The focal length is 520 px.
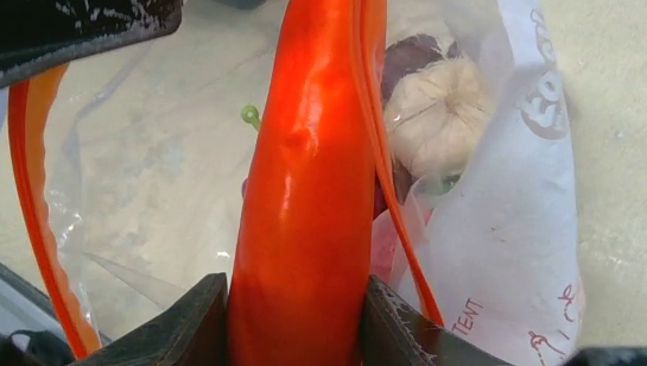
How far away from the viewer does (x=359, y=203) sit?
118mm

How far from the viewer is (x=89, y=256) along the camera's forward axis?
1.356 ft

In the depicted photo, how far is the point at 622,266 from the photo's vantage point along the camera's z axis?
26.1cm

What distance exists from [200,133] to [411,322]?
31.7 centimetres

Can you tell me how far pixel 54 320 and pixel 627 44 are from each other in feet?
1.475

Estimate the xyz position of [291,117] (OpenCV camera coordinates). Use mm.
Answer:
(-7, -14, 112)

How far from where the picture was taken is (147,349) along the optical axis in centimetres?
8.4

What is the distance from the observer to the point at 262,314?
115 mm

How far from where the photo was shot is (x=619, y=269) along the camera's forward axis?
0.262 meters

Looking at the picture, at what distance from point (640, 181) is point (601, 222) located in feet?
0.091

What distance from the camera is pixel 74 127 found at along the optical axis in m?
0.452

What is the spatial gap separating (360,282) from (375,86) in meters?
0.046

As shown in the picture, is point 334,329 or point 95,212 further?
point 95,212

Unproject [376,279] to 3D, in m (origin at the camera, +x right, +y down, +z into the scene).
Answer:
(0.013, 0.024, 0.130)

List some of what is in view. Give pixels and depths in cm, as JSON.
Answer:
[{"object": "long red-orange toy vegetable", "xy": [306, 177], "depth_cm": 11.2}]

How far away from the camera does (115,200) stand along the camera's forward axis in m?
0.417

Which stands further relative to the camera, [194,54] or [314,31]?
[194,54]
